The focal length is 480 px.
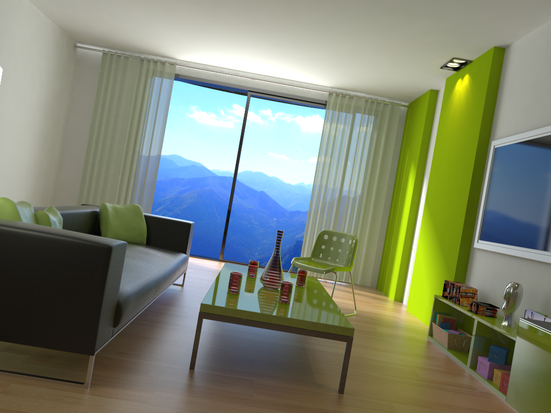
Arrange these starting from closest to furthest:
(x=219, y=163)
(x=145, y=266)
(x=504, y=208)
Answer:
(x=145, y=266), (x=504, y=208), (x=219, y=163)

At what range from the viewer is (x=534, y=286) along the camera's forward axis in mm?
3212

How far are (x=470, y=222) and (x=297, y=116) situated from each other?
9.08 metres

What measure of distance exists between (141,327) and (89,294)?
1.08 meters

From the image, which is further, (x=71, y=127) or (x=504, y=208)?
(x=71, y=127)

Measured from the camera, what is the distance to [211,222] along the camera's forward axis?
12.8m

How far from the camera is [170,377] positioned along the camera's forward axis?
2.31 metres

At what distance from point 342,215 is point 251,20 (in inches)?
117

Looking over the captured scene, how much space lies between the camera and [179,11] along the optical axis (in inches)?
186

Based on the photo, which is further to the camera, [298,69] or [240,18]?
[298,69]

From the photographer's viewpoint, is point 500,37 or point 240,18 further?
point 240,18

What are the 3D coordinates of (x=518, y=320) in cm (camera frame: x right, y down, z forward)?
(170, 79, 333)

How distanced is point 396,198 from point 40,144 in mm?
4669

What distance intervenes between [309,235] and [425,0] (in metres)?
3.60

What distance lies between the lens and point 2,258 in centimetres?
200

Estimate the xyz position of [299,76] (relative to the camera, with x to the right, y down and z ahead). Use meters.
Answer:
(0.31, -1.71, 6.26)

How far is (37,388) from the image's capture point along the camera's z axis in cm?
196

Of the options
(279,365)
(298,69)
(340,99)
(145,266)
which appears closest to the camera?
(279,365)

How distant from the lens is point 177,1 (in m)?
4.48

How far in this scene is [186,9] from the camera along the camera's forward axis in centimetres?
462

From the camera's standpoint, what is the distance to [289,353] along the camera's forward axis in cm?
301

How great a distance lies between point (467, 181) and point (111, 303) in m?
3.36

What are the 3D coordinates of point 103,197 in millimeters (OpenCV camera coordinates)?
(-2347, -129, 6515)
